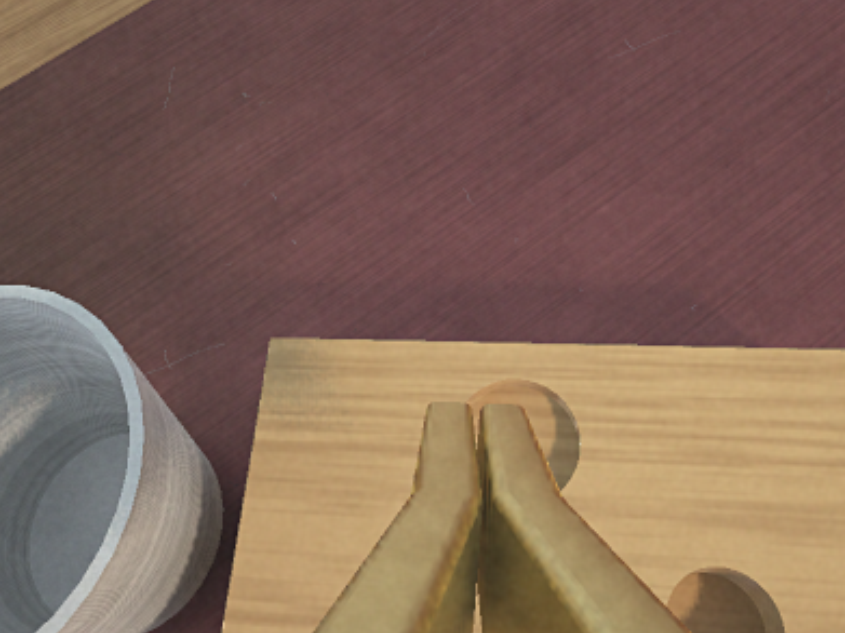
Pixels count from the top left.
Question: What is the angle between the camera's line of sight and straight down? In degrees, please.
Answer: 23 deg.

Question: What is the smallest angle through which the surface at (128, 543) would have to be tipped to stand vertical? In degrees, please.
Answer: 8 deg.

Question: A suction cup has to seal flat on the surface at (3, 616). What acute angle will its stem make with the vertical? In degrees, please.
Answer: 80 deg.

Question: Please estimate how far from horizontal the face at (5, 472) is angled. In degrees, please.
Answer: 80 deg.

